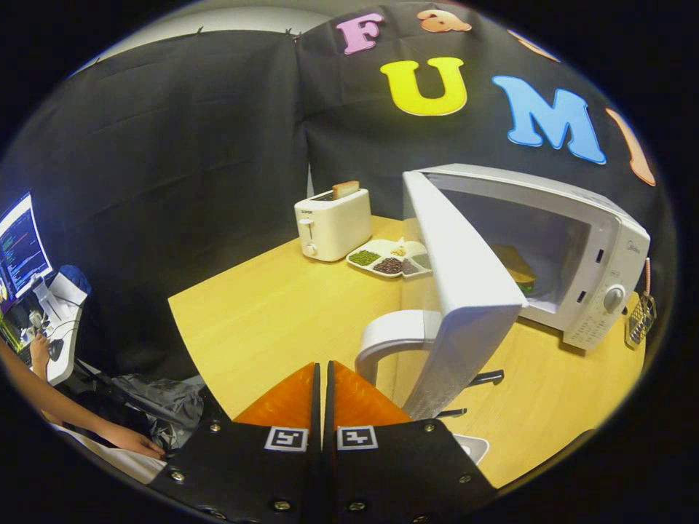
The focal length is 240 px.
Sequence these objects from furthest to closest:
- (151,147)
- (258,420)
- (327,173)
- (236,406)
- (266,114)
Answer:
(327,173) → (266,114) → (151,147) → (236,406) → (258,420)

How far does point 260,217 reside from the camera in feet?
3.173

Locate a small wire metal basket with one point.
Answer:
(641, 316)

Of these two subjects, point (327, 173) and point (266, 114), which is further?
point (327, 173)

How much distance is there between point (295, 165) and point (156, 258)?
75.8 centimetres

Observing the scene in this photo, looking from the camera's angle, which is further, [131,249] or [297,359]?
[131,249]

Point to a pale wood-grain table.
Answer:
(262,314)

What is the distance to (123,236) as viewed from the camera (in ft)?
1.833

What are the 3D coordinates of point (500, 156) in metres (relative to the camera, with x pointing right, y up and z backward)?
(0.485, 0.383, -0.566)

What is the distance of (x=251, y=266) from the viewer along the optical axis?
2.110ft

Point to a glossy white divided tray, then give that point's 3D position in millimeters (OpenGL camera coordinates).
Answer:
(389, 258), at (99, 10, -575)

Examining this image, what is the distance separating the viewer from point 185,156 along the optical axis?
64.2cm

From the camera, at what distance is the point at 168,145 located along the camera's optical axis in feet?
1.876

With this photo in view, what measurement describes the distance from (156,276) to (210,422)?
94.4 cm

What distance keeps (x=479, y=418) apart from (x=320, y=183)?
1.149 meters

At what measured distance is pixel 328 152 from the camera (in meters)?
0.973

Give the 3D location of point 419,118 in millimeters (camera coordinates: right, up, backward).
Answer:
(258, 579, -667)

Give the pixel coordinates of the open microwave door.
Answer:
[463, 291]

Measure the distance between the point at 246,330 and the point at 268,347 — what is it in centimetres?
7.4

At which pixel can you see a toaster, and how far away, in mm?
(333, 222), 559 mm

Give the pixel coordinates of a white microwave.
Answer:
(571, 248)

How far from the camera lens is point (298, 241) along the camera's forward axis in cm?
77.3

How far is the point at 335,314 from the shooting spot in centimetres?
41.0
